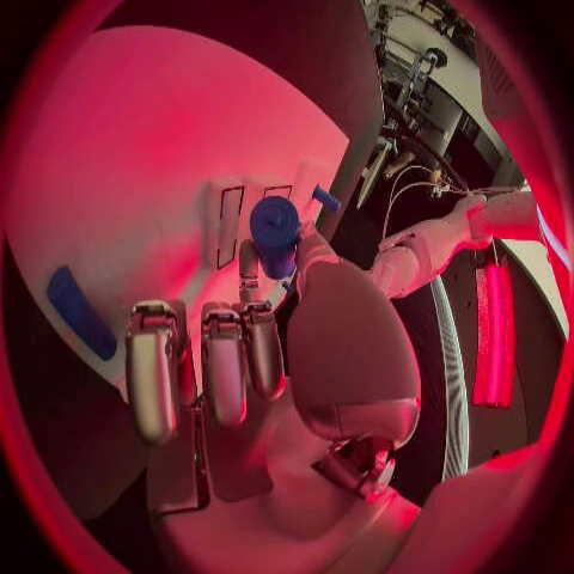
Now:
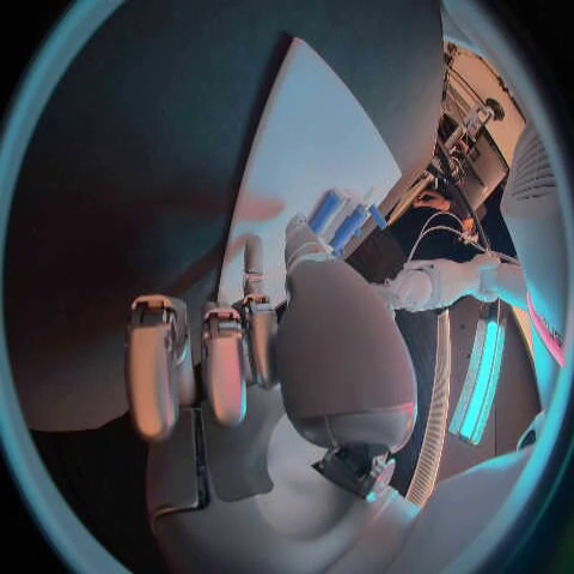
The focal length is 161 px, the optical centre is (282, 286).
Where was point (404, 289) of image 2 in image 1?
[386, 276]
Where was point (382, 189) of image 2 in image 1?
[325, 164]
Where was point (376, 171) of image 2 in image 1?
[297, 135]
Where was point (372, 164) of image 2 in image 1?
[281, 123]
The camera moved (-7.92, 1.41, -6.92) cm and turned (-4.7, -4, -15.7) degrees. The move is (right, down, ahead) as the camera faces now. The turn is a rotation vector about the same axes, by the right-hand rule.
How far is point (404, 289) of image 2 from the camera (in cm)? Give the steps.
Same point in image 1: (386, 276)
Lens distortion: too large to triangulate
Depth: about 35.2 cm
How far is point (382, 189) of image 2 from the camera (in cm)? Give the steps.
Same point in image 1: (325, 164)
Lens distortion: too large to triangulate
Depth: about 26.6 cm
